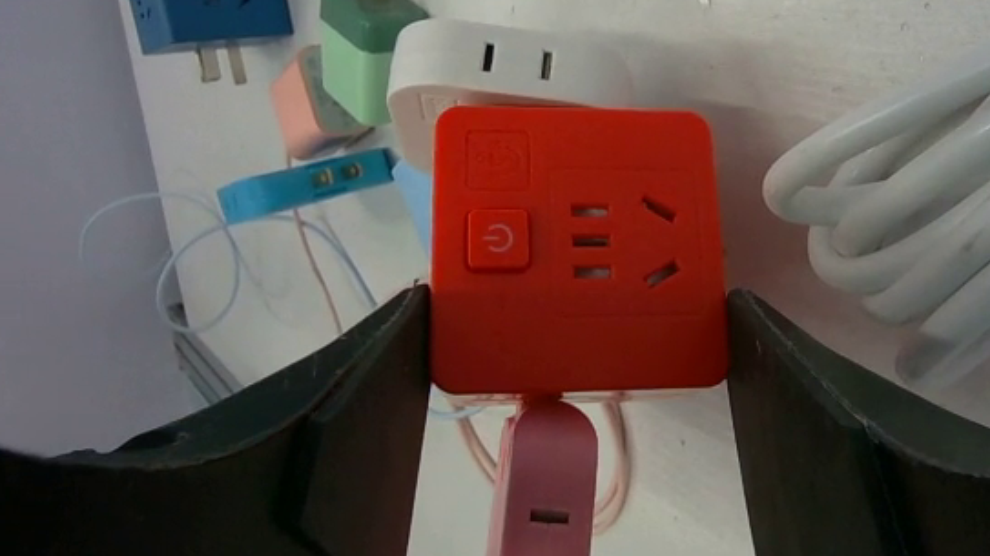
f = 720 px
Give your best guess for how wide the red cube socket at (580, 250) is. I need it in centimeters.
5.6
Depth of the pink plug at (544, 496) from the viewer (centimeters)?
13.3
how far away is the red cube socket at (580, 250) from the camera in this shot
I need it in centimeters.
13.9
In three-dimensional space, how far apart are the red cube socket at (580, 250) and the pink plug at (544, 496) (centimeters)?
4.7
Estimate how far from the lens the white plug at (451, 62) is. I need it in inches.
6.1
